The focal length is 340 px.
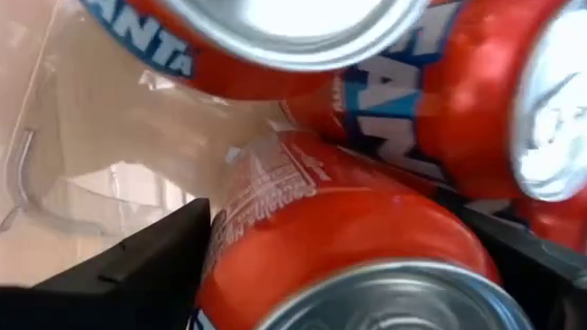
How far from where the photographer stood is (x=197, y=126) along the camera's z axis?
168 millimetres

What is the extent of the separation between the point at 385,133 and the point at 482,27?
0.118ft

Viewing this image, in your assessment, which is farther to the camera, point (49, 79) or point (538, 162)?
point (49, 79)

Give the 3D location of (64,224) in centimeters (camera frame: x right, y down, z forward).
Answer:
(-10.3, 2.7, 15.1)

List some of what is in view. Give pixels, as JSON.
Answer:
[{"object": "red Fanta can", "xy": [360, 254]}]

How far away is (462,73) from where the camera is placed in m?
0.08

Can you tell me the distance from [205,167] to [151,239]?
3.95 inches

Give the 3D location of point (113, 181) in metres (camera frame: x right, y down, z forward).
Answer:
(-0.083, 0.007, 0.156)

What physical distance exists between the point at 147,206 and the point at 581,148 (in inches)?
6.61

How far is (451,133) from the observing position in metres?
0.09

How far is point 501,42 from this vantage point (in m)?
0.08

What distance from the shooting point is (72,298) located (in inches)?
1.86

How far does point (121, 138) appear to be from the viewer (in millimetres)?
153

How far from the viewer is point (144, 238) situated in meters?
0.08

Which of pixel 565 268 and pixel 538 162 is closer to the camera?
pixel 565 268

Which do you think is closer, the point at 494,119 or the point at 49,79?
the point at 494,119

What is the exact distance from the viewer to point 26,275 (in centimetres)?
14.8
